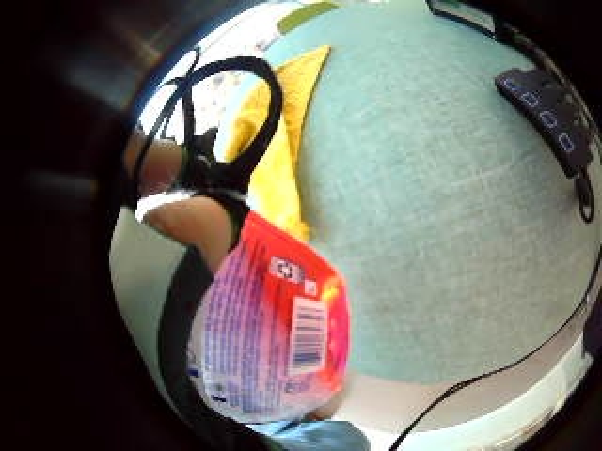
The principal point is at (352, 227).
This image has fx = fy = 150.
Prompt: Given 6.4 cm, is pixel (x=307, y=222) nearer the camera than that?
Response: No.

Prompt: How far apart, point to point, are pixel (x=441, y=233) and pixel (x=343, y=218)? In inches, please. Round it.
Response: Close to 3 in.

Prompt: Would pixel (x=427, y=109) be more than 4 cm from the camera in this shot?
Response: Yes.

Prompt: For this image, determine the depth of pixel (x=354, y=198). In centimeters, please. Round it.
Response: The depth is 12 cm.

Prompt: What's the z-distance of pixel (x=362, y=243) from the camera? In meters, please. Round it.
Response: Estimated at 0.12 m.

